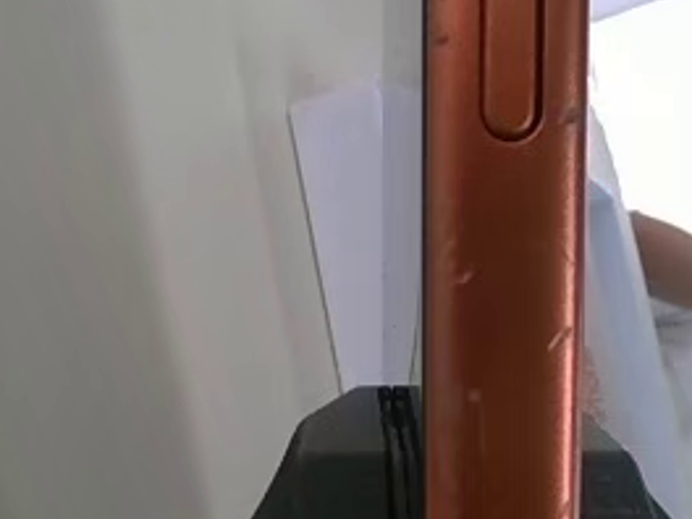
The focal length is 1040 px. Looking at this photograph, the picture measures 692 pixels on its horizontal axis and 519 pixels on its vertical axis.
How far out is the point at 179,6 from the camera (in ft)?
0.65

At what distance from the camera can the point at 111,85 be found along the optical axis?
17.0 centimetres

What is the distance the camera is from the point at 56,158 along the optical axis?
150 mm

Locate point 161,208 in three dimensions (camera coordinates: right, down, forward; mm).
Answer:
(-31, -8, 173)

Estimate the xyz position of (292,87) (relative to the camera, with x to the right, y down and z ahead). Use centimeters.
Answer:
(-1.2, -3.9, 24.0)

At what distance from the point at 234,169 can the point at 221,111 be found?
0.01 meters

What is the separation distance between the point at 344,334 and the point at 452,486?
0.547 ft

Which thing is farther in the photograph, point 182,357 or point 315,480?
point 182,357

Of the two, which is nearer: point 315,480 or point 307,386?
point 315,480

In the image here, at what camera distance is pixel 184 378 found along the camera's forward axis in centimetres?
16.6

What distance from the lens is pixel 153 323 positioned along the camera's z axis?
0.532 ft

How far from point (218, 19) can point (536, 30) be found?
15.9 centimetres

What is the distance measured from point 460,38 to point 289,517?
3.5 centimetres

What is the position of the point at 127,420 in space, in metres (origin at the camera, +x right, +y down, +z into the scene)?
(-0.031, 0.023, 0.148)

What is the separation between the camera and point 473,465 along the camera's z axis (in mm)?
60

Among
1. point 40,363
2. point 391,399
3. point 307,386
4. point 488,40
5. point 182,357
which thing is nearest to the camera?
point 488,40

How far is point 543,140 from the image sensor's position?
0.06 metres

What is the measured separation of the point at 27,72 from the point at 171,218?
0.04 m

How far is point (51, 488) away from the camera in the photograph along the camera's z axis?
127 millimetres

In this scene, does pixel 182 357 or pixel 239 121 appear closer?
pixel 182 357

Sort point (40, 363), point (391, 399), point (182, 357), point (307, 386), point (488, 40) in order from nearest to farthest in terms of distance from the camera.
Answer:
point (488, 40), point (391, 399), point (40, 363), point (182, 357), point (307, 386)

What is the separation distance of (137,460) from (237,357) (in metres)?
0.04

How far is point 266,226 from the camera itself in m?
0.21
